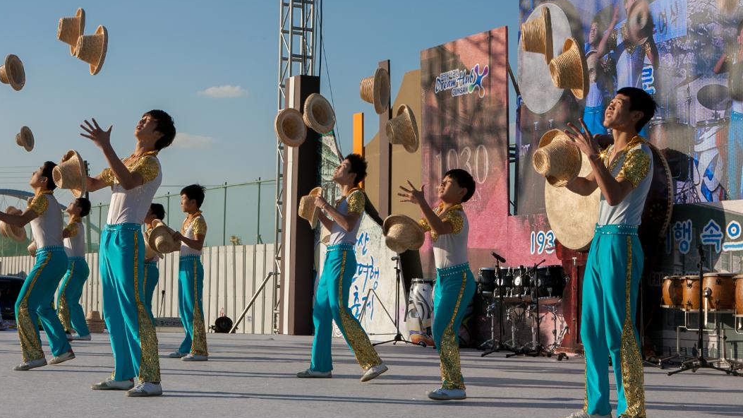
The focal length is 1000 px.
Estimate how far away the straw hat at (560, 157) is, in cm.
573.8
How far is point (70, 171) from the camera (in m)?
7.836
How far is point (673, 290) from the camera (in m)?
11.656
